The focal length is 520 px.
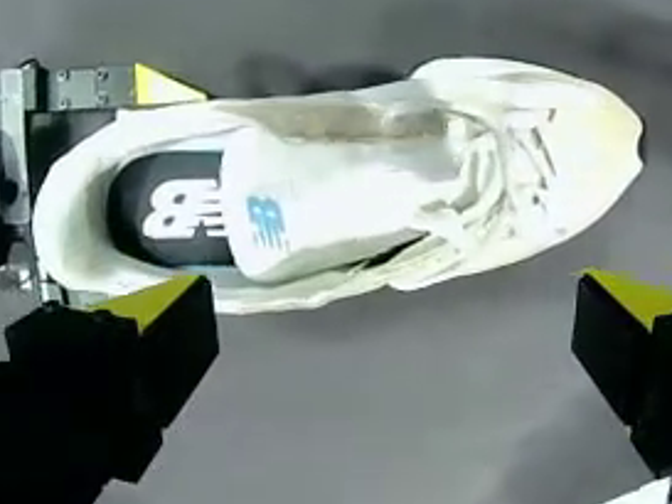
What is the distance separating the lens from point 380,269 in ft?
0.692

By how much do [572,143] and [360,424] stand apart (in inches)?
8.85

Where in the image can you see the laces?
[473, 173]

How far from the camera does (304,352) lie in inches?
12.59

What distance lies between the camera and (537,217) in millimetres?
224

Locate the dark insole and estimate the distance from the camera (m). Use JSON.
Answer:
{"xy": [158, 205], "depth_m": 0.245}

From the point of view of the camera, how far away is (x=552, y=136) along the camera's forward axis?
0.208 metres

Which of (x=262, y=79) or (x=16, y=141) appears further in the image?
(x=262, y=79)

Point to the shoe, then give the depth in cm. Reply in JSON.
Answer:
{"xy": [385, 173], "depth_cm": 20.2}

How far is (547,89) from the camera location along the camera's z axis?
21.0cm

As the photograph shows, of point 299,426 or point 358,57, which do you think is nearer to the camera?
point 358,57

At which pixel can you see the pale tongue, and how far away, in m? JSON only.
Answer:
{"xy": [306, 229], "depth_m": 0.208}

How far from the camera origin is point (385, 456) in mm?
349

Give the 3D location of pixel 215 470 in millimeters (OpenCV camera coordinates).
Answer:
(-89, 166, 355)

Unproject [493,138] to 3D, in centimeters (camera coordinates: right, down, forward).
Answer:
(6.5, -4.5, 20.4)

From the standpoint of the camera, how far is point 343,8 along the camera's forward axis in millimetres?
254

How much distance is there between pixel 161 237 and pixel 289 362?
12.0 cm

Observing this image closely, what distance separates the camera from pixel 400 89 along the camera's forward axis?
0.207 m

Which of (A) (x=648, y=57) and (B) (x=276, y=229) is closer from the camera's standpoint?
(B) (x=276, y=229)

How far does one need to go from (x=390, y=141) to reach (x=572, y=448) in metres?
0.298

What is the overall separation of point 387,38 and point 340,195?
110mm
